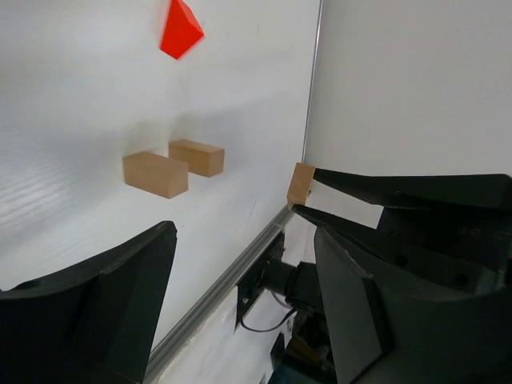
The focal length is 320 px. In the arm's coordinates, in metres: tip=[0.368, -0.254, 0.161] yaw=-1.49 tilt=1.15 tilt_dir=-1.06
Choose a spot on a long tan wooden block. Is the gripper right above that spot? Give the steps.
Long tan wooden block: at (158, 175)
Where the gripper would land: (50, 171)
Error right in the picture ≈ 0.057 m
Error up in the picture ≈ -0.018 m
Picture right, in the arm's axes = (cos(yaw), sin(yaw)) = (cos(-1.49), sin(-1.49)) = (0.081, -0.997)
Picture up, in the arm's axes = (-sin(yaw), cos(yaw)) = (0.997, 0.081)
Move = error right * picture right + error up * picture up = 0.057 * (0.081, -0.997) + (-0.018) * (0.997, 0.081) = (-0.013, -0.058) m
Target = tip + move = (0.368, -0.254) + (-0.013, -0.058) = (0.355, -0.312) m
Distance to move = sqrt((-0.013)^2 + (-0.058)^2) = 0.059 m
Lined up (within 0.02 m)? 0.059 >= 0.02, so no
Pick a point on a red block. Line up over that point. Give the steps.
Red block: at (184, 32)
Where the gripper would land: (50, 171)
Error right in the picture ≈ 0.125 m
Error up in the picture ≈ 0.081 m
Picture right, in the arm's axes = (cos(yaw), sin(yaw)) = (cos(-1.49), sin(-1.49)) = (0.081, -0.997)
Picture up, in the arm's axes = (-sin(yaw), cos(yaw)) = (0.997, 0.081)
Move = error right * picture right + error up * picture up = 0.125 * (0.081, -0.997) + 0.081 * (0.997, 0.081) = (0.091, -0.118) m
Target = tip + move = (0.368, -0.254) + (0.091, -0.118) = (0.459, -0.372) m
Distance to move = sqrt(0.091^2 + (-0.118)^2) = 0.149 m
Lined up before the move (within 0.02 m)? 0.149 >= 0.02, so no
